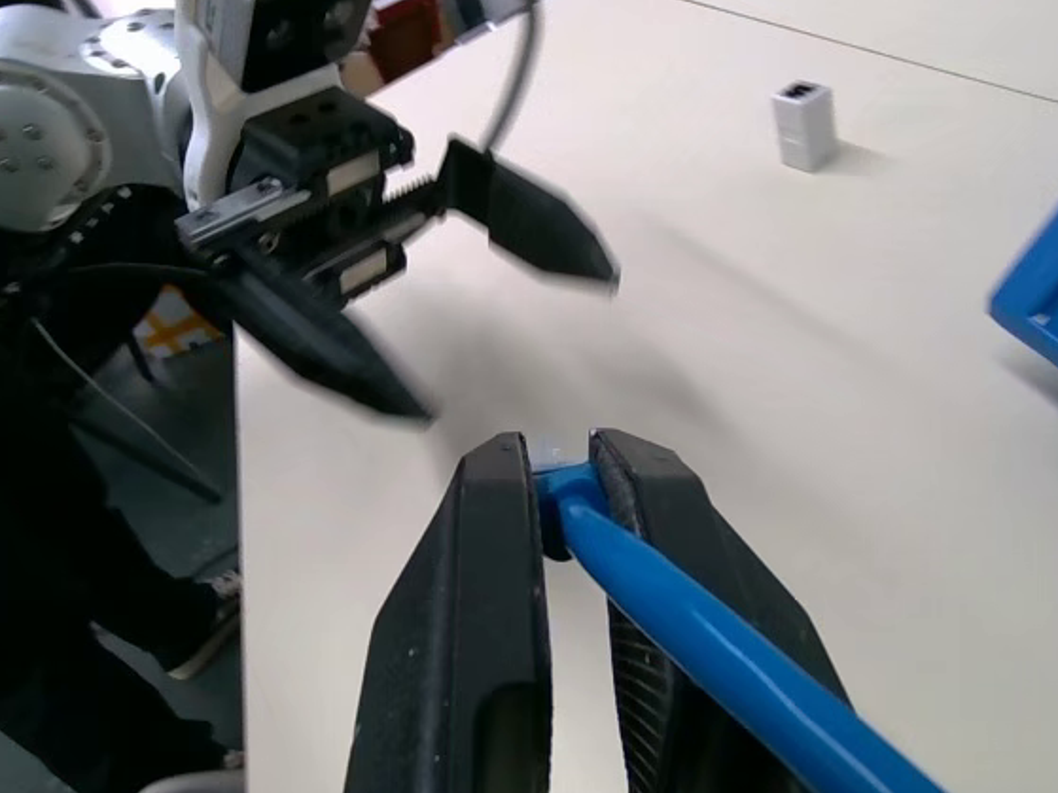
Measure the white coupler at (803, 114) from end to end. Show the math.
Actual size: about 3.9 cm
Opposite edges: (799, 82), (810, 170)
Size in pixels = sqrt((810 - 799)^2 + (170 - 82)^2) = 89 px
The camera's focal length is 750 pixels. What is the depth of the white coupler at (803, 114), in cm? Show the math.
Depth = focal length * actual size / size in pixels = 750 * 3.9 / 89 = 32.9 cm
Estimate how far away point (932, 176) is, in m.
0.31
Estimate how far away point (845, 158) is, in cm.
33.8
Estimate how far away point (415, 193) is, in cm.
25.2
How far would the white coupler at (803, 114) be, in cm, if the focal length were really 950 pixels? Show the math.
Depth = focal length * actual size / size in pixels = 950 * 3.9 / 89 = 41.6 cm
